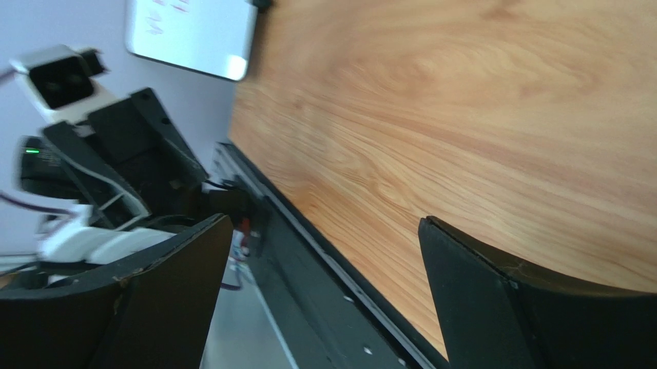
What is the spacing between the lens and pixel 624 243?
0.131 m

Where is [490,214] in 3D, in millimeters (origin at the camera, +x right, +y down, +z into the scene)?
(92, 17, 181)

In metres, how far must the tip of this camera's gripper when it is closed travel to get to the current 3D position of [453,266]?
0.061

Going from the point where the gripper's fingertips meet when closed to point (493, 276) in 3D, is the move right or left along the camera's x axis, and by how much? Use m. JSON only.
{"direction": "right", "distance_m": 0.043}

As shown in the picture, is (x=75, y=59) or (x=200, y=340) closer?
(x=200, y=340)

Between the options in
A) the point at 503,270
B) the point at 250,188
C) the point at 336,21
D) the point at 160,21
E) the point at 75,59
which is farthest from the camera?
the point at 160,21

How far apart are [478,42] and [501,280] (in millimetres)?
167

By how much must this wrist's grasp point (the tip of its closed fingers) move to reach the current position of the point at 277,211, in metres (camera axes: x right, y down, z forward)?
(-0.061, 0.020, 0.287)

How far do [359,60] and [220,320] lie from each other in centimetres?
55.8

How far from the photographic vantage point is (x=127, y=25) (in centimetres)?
64.4

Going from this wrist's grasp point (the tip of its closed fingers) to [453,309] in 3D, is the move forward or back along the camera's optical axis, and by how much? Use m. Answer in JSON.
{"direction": "back", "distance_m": 0.043}

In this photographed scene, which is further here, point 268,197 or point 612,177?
point 268,197

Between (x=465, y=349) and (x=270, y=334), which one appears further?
(x=270, y=334)

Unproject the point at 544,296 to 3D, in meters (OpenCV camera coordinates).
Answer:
(0.042, 0.022, 0.063)

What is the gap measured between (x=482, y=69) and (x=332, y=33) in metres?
0.206

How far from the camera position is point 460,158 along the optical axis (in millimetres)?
201

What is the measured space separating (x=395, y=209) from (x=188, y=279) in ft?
0.566

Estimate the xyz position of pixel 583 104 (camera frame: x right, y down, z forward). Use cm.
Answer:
(11.6, -3.5, 14.6)

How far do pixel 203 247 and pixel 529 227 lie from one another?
0.152 meters

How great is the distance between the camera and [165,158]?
0.314 metres

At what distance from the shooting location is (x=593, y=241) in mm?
140

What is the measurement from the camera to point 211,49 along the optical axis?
0.574 m

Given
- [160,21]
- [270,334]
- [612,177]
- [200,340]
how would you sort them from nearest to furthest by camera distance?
1. [200,340]
2. [612,177]
3. [270,334]
4. [160,21]

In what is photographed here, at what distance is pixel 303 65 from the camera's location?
0.413 m

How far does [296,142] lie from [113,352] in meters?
0.351

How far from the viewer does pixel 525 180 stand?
0.166 metres

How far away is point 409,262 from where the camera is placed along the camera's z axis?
0.758 ft
